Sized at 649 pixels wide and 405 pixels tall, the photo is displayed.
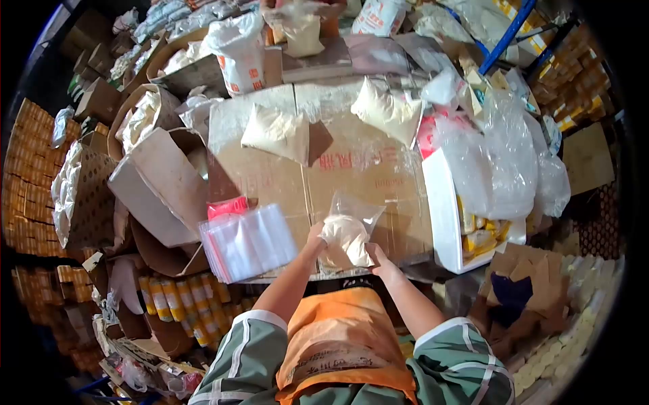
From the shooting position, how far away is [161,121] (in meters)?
0.99

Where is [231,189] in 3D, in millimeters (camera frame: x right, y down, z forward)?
(-375, -7, 853)

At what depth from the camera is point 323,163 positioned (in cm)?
84.3

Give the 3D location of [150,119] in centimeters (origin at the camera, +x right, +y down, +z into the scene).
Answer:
(-130.5, -56.1, 115.9)

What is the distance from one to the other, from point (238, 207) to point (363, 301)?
584 mm

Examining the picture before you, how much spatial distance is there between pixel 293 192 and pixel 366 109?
18.09 inches

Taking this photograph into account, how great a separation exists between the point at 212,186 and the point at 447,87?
1123mm

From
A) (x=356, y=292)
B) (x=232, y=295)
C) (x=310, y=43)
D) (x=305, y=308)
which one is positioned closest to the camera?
(x=305, y=308)

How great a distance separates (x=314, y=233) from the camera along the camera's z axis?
56.9 centimetres

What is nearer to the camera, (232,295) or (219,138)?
(219,138)

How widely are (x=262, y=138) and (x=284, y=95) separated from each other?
0.26 m

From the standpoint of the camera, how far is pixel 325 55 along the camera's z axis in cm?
83.1

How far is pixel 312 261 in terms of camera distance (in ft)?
1.55

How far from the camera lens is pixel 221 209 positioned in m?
0.79

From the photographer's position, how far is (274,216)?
31.99 inches

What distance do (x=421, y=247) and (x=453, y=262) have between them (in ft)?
0.56

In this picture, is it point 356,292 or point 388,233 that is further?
point 388,233

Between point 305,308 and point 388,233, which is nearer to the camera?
point 305,308

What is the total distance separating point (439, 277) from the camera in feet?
2.50

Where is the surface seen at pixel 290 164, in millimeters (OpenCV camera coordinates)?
(-112, -109, 843)

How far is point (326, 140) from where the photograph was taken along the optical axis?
857 mm

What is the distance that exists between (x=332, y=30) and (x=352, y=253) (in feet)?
3.16

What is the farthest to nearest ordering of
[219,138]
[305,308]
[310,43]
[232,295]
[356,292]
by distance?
1. [232,295]
2. [219,138]
3. [310,43]
4. [356,292]
5. [305,308]
